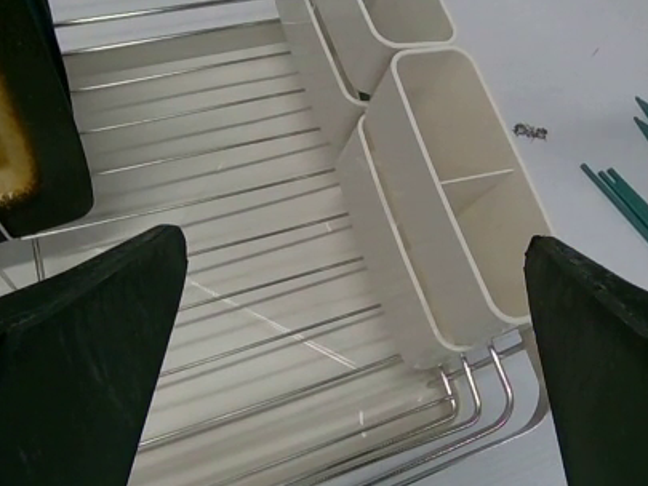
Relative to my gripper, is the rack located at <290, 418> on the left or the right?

left

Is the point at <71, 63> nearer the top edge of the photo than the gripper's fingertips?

yes

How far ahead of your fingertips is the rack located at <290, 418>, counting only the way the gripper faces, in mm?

38 millimetres

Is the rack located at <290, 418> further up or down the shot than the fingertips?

down

